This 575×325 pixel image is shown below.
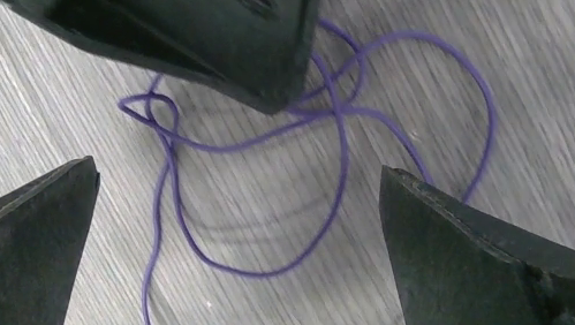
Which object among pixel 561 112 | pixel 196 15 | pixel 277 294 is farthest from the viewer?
pixel 277 294

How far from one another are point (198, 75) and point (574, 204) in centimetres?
12.3

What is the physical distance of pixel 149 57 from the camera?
0.312 ft

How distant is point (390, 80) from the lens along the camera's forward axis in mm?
156

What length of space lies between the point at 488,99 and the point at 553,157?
0.087ft

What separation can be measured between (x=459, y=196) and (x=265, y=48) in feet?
0.282

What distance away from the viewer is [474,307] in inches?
3.73

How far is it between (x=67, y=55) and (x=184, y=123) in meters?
0.049

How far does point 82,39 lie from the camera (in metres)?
0.081

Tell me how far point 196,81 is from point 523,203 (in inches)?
4.37

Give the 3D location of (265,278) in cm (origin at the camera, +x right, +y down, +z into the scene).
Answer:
(-0.8, 4.1, 18.2)

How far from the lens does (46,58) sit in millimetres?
168

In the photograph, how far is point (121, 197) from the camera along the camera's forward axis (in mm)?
180

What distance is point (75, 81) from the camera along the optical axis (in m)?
0.169

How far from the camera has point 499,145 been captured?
0.158m

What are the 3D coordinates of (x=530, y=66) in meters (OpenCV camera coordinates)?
(0.071, -0.029, 0.150)

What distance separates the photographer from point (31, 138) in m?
0.178

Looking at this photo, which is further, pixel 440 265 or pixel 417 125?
pixel 417 125

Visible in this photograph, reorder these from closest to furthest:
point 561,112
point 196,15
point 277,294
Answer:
point 196,15, point 561,112, point 277,294

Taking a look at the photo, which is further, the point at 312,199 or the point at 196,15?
the point at 312,199

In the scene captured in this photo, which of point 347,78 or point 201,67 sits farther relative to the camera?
point 347,78

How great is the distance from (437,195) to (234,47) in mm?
58

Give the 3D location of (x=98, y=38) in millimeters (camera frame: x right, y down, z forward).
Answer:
(-33, -22, 84)
